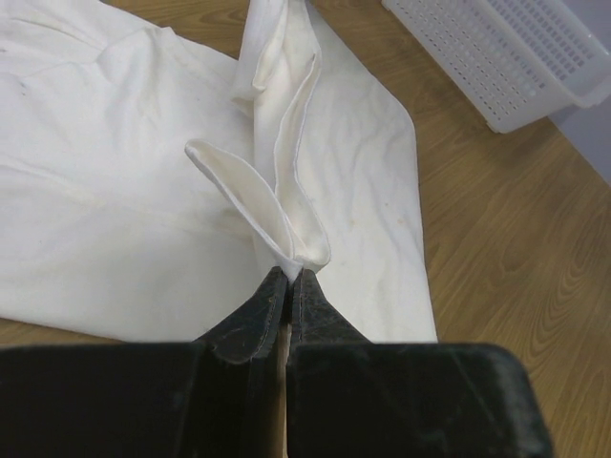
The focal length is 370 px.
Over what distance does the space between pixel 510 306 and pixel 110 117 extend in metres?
0.39

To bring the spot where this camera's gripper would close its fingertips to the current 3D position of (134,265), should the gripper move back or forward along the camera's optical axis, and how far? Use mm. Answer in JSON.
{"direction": "forward", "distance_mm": 74}

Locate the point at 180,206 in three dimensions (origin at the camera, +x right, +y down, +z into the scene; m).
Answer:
(-0.085, -0.019, 0.250)

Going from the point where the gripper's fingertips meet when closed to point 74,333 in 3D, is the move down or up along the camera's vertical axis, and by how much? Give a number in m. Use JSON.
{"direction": "down", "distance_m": 0.038}

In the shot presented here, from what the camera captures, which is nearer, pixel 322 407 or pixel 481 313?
pixel 322 407

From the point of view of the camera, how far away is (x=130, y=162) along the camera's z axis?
0.829 ft

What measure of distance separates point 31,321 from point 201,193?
12.3 centimetres

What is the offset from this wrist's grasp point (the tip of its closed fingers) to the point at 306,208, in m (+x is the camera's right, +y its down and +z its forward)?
(0.005, -0.027, 0.008)

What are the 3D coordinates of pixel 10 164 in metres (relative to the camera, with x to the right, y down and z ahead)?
(-0.174, -0.041, 0.217)

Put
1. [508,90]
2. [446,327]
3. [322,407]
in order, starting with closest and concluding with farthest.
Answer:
[322,407] → [446,327] → [508,90]

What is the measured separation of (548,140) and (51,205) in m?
0.66

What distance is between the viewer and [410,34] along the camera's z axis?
0.54 m

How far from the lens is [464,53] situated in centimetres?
49.1

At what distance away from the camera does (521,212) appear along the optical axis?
0.46 m

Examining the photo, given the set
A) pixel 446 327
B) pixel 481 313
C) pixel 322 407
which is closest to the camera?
pixel 322 407

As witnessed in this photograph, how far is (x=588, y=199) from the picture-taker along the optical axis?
0.55 m

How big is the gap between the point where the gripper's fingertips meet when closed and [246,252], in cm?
11.3

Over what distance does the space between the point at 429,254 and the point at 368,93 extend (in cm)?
19.2

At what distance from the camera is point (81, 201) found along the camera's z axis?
22.5cm

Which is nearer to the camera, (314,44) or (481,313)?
(314,44)

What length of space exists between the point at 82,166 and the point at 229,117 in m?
0.12

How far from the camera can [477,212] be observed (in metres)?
0.42

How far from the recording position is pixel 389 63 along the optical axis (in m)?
0.48

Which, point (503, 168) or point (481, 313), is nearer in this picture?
point (481, 313)

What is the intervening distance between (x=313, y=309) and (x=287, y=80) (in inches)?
7.34

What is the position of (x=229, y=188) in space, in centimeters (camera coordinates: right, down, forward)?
(-3.4, -2.0, 16.1)

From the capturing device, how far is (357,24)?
1.607ft
